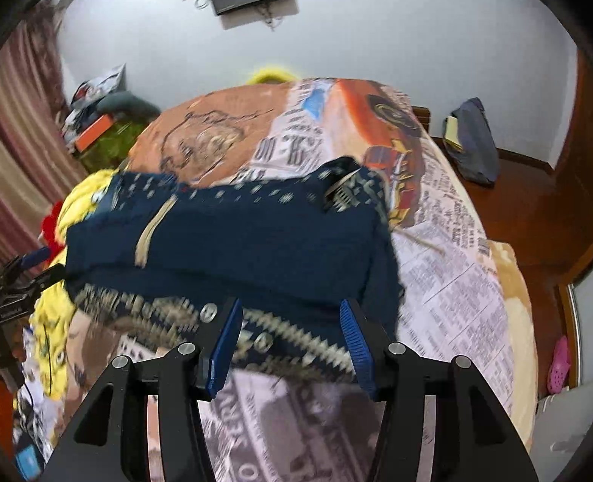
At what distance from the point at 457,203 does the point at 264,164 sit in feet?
1.041

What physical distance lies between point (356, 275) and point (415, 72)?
1.316 meters

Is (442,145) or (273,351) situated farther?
(442,145)

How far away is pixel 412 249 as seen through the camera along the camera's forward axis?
22.7 cm

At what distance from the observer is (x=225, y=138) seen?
1.631 feet

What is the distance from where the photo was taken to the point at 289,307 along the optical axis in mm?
164

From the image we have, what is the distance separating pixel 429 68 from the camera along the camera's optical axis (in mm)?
837

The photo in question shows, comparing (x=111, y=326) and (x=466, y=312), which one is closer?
(x=466, y=312)

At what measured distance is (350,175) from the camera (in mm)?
253

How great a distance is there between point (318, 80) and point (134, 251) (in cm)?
59.5

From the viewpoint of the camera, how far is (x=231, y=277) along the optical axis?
17.4cm

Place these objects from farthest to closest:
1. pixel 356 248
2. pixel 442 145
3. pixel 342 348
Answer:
1. pixel 442 145
2. pixel 356 248
3. pixel 342 348

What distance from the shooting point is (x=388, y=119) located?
44.2 cm

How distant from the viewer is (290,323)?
0.159 metres

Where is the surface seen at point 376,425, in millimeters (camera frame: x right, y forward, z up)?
(64, 132, -143)

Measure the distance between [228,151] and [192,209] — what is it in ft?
1.126

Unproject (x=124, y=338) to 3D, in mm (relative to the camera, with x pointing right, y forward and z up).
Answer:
(-208, 207, -118)

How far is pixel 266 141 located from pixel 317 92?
203mm

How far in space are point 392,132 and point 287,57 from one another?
0.970 m

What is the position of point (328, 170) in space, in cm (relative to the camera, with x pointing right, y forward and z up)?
(3.6, 25.4, 7.9)

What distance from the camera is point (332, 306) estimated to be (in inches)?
6.36

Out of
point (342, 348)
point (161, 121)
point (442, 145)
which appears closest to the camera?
point (342, 348)

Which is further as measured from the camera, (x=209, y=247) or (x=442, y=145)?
(x=442, y=145)
